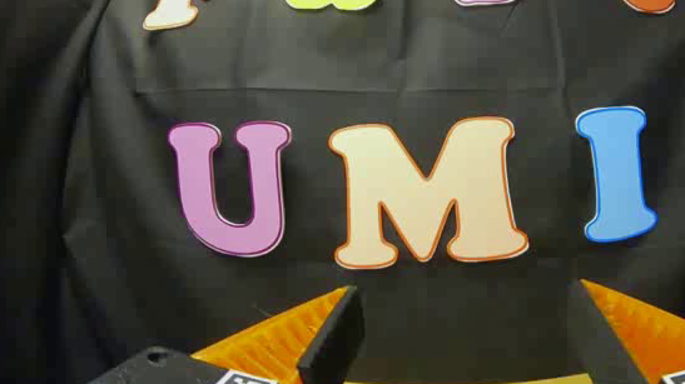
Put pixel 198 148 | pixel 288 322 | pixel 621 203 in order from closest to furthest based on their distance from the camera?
pixel 288 322 < pixel 621 203 < pixel 198 148

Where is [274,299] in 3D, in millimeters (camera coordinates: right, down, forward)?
(-146, 247, 784)

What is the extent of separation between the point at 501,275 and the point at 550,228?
0.432ft

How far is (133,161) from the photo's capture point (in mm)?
857

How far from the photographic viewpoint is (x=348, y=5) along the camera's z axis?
2.626 feet

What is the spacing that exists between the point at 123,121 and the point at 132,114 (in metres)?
0.033

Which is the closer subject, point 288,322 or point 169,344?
point 288,322

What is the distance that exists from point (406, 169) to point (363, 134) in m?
0.106

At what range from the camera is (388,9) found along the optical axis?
30.27 inches

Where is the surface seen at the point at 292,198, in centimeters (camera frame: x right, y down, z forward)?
(-9.5, 1.6, 75.8)

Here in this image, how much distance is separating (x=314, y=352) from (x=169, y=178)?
0.826 m

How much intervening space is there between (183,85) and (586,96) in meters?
0.879

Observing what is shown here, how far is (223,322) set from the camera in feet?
2.708

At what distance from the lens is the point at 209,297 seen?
82.7cm

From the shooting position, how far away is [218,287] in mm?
817

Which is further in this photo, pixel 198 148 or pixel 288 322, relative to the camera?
pixel 198 148

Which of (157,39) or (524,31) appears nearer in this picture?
(524,31)

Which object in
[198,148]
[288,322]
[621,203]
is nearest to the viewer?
[288,322]

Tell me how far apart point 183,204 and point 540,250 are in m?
0.713

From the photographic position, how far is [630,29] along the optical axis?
63.5cm

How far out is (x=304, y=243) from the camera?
753 millimetres

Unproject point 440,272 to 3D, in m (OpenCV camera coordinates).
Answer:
(0.164, 0.165, 0.688)

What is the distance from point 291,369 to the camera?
10.3cm
